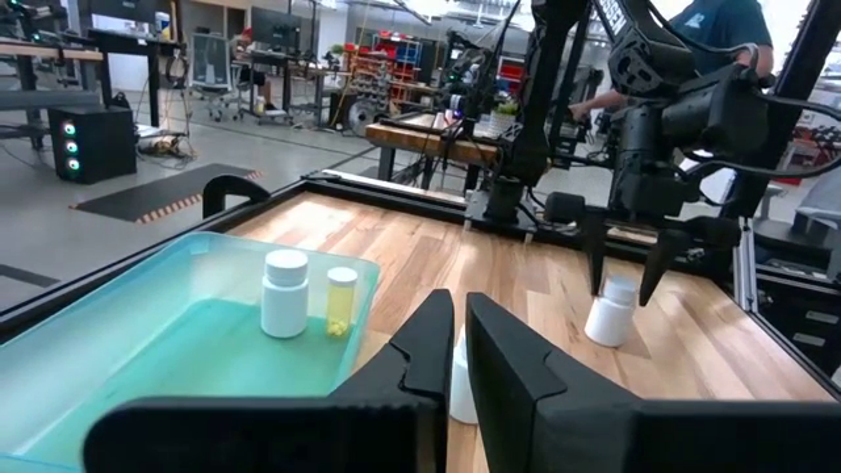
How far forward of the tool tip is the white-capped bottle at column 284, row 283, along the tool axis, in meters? around 0.234m
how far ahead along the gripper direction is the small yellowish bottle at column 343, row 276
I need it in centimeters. around 25.0cm
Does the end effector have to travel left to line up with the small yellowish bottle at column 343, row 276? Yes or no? yes
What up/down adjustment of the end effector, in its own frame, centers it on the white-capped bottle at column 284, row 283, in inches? down by 4.1in
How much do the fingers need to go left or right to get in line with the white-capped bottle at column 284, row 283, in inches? left by 5.1in
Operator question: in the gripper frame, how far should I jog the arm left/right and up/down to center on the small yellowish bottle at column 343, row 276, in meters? left by 0.083m, down by 0.104m
